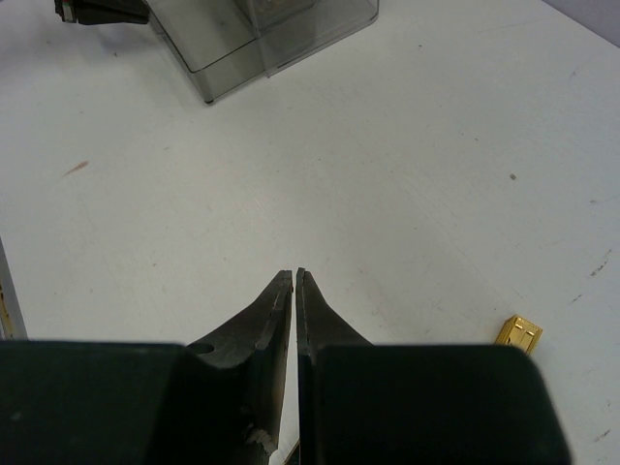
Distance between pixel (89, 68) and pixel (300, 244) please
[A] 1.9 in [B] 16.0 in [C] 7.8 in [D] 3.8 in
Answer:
[B] 16.0 in
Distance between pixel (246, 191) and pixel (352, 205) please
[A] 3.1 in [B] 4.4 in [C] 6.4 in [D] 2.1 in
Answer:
[B] 4.4 in
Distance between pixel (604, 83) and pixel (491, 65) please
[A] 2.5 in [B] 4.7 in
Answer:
[B] 4.7 in
